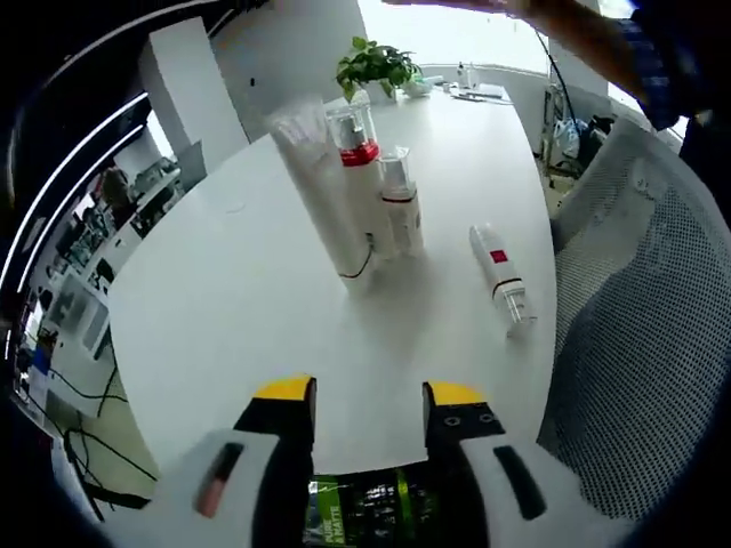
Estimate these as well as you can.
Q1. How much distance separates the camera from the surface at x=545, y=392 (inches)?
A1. 5.6 inches.

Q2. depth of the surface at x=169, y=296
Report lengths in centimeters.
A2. 33.4 centimeters or so.

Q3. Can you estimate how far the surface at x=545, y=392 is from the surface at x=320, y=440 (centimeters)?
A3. Roughly 19.2 centimeters in a straight line.

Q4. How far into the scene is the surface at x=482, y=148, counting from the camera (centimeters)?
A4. I'd estimate 42.7 centimeters.

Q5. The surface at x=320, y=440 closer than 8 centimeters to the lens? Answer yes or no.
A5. No

